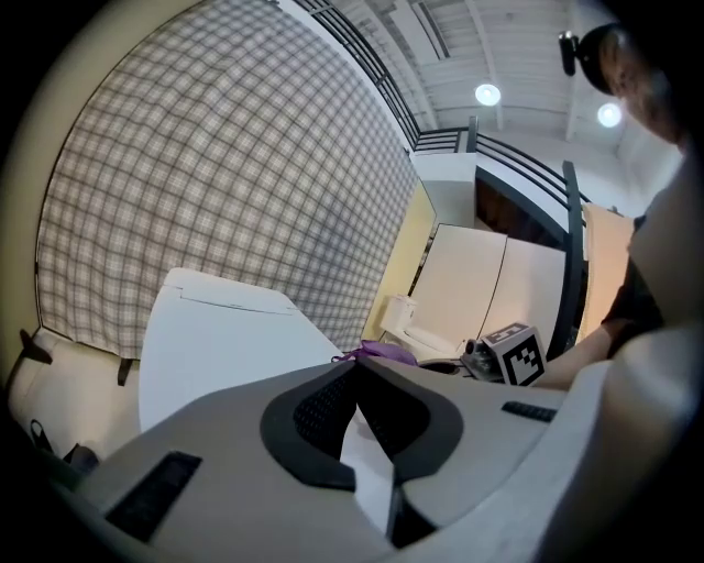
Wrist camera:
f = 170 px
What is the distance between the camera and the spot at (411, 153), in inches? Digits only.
98.3
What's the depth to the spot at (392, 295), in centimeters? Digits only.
167.7
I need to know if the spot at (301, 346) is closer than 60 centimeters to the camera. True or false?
True
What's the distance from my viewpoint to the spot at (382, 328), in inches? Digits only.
60.2
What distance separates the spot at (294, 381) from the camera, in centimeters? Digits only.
7.7
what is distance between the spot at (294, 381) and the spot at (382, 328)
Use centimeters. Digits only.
153.7
